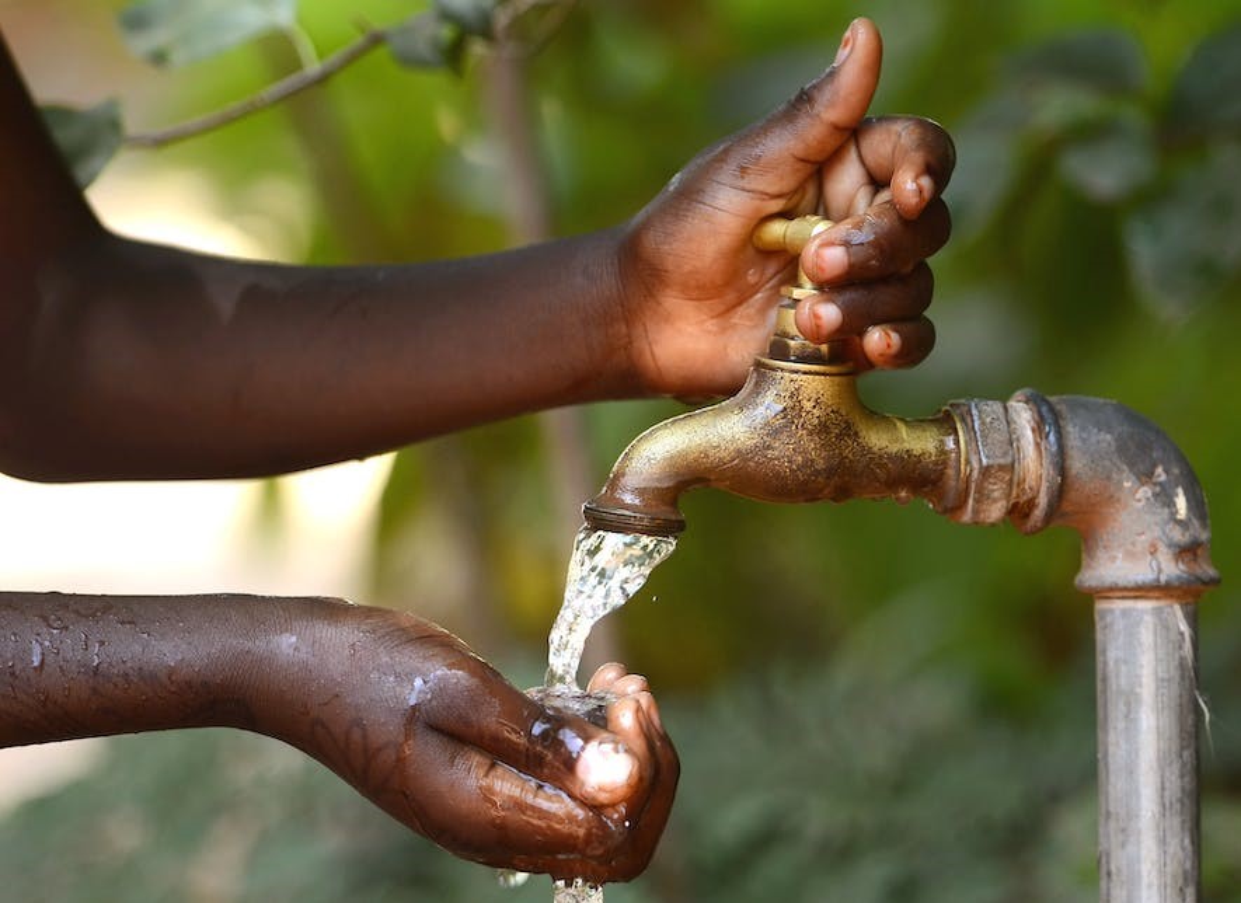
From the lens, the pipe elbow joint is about fifty-nine centimetres away.
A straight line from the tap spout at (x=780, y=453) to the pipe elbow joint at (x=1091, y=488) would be seven centimetres long.
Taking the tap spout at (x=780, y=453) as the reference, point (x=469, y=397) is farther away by nine centimetres.
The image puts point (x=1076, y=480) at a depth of fifty-nine centimetres.
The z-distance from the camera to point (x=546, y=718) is fifty-two centimetres.
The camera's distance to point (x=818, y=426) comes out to fifty-eight centimetres.
